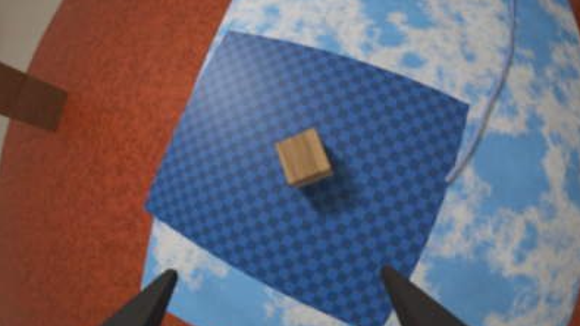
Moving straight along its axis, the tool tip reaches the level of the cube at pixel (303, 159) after 111 mm.
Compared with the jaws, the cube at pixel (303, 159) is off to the right.
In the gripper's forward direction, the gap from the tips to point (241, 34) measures 242 mm.
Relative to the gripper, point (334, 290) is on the right.
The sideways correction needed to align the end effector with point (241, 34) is 46 mm to the left.
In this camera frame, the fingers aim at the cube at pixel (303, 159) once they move up.
